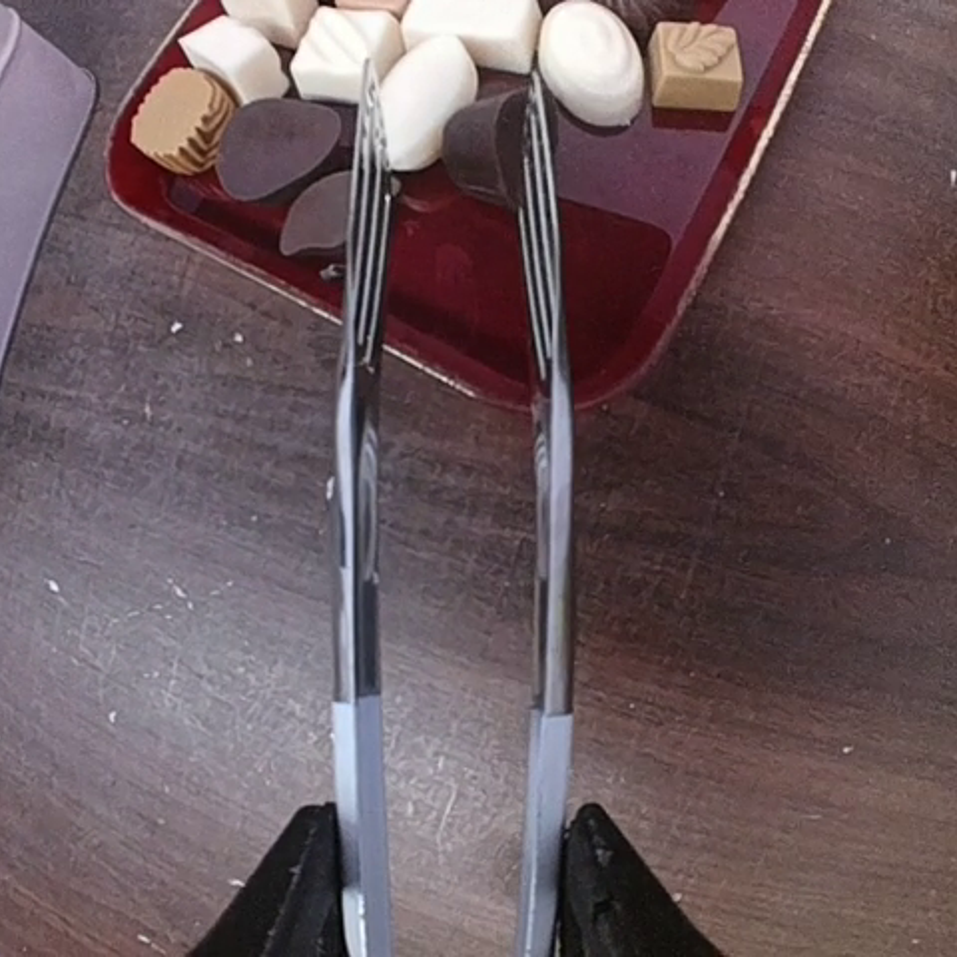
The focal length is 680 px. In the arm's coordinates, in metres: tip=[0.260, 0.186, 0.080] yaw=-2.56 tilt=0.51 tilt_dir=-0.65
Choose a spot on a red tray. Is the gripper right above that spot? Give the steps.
Red tray: at (650, 194)
Where the gripper would land: (504, 708)
Error right in the image ≈ 0.043 m
Error up in the image ≈ 0.129 m
Image right, in the arm's axes = (cos(yaw), sin(yaw)) = (cos(-2.56), sin(-2.56)) = (-0.836, -0.549)
Image up, in the arm's axes = (-sin(yaw), cos(yaw)) = (0.549, -0.836)
Move = error right × image right + error up × image up = 0.043 × (-0.836, -0.549) + 0.129 × (0.549, -0.836) = (0.035, -0.131) m
New position = tip + move = (0.260, 0.186) + (0.035, -0.131) = (0.295, 0.055) m
Length of the move = √(0.035² + (-0.131)²) = 0.136 m
Lined up (within 0.02 m)? 0.136 ≥ 0.02, so no
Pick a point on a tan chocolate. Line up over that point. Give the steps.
Tan chocolate: at (694, 58)
Where the gripper would land: (504, 708)
Error right in the image ≈ 0.058 m
Error up in the image ≈ 0.158 m
Image right, in the arm's axes = (cos(yaw), sin(yaw)) = (cos(-2.56), sin(-2.56)) = (-0.836, -0.549)
Image up, in the arm's axes = (-sin(yaw), cos(yaw)) = (0.549, -0.836)
Move = error right × image right + error up × image up = 0.058 × (-0.836, -0.549) + 0.158 × (0.549, -0.836) = (0.038, -0.164) m
New position = tip + move = (0.260, 0.186) + (0.038, -0.164) = (0.298, 0.022) m
Length of the move = √(0.038² + (-0.164)²) = 0.168 m
Lined up already (within 0.02 m)? 0.168 ≥ 0.02, so no
